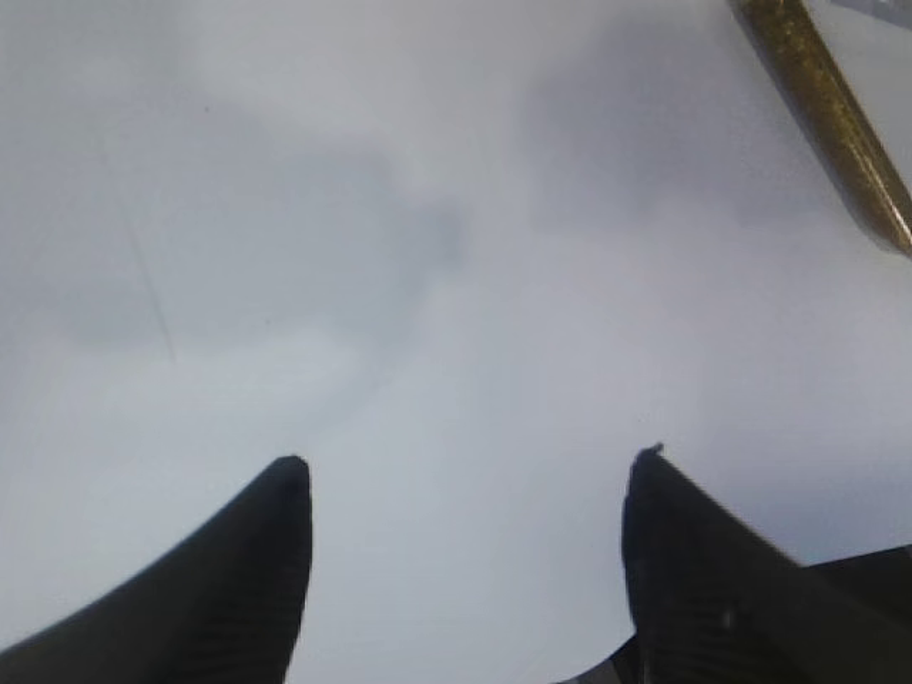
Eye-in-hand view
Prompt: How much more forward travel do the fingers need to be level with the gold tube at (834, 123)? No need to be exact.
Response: about 117 millimeters

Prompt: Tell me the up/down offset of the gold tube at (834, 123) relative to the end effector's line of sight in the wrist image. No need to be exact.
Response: up: 52 millimeters

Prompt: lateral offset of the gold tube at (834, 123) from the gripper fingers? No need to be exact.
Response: right: 109 millimeters

